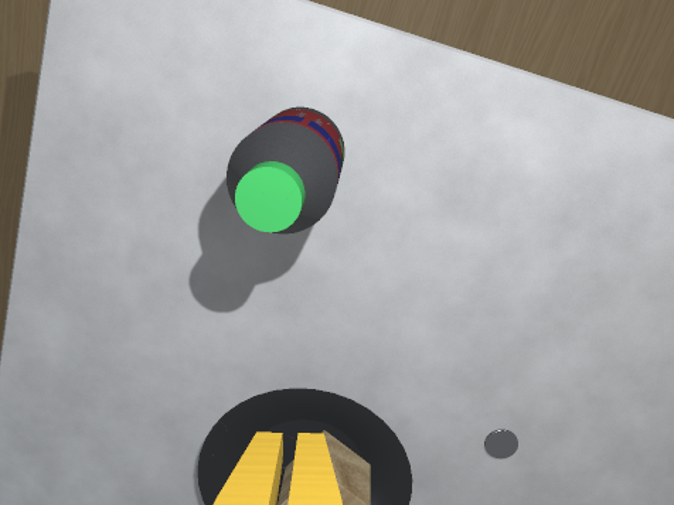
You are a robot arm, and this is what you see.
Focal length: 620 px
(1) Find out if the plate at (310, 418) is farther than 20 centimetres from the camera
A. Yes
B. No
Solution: A. Yes
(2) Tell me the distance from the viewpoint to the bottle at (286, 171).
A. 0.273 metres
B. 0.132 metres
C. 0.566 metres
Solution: A. 0.273 metres
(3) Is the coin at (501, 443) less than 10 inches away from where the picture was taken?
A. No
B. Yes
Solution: A. No
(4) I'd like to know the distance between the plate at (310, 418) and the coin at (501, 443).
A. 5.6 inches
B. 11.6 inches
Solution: A. 5.6 inches
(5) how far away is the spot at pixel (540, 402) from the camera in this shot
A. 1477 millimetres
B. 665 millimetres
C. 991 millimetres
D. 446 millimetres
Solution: D. 446 millimetres
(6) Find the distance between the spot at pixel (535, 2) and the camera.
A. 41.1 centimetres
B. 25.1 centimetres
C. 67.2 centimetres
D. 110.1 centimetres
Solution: D. 110.1 centimetres
